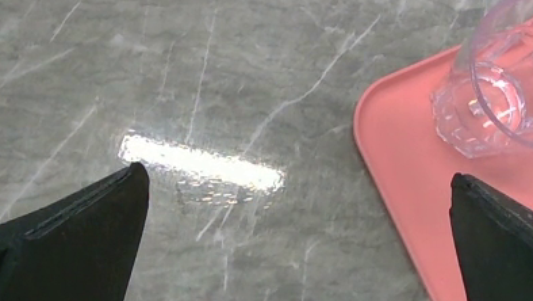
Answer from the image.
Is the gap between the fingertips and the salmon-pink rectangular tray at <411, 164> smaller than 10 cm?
no

